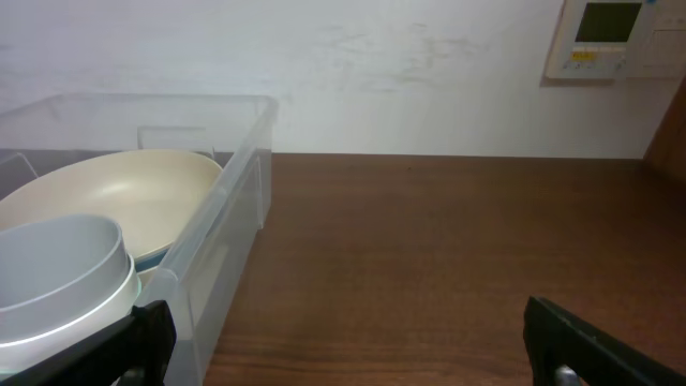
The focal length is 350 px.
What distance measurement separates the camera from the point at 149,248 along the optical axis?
347 mm

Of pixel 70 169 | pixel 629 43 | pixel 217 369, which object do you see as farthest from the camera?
pixel 629 43

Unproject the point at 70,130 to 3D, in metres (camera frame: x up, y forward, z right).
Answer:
(0.078, 0.436, -0.341)

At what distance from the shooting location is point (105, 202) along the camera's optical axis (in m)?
0.39

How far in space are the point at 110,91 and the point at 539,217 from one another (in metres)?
0.68

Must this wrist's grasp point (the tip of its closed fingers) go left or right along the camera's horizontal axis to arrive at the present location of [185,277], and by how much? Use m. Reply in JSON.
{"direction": "left", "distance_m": 0.075}

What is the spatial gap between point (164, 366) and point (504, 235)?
40.7 centimetres

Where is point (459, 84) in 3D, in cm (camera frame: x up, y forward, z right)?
(17.5, 56.4, 19.4)

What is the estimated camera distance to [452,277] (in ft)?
1.16

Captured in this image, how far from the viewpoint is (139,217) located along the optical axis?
38.8 cm

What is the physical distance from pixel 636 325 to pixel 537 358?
0.32 meters

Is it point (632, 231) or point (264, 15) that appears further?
point (264, 15)

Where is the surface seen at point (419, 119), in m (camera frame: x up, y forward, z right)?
(0.124, 0.596, 0.137)

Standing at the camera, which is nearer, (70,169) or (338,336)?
(338,336)

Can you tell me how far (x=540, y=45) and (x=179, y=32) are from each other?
0.56m

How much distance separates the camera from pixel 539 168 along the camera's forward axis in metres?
0.58

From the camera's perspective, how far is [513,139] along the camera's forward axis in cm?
61.1

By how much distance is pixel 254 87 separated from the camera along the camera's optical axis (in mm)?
572

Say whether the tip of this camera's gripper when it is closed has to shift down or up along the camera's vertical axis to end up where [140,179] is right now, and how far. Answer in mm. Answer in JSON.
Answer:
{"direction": "up", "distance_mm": 49}

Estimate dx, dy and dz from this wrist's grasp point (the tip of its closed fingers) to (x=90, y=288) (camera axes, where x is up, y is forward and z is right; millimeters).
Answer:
(-12, 72, -121)

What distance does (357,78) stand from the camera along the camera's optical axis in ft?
1.85

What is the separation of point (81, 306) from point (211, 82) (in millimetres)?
473

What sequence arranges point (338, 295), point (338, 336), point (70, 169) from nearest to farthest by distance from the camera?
point (338, 336) < point (338, 295) < point (70, 169)

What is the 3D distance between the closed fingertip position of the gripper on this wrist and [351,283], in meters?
0.26

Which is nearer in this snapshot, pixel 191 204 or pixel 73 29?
pixel 191 204

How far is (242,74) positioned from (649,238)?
60.2 cm

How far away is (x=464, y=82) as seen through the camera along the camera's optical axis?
56.2cm
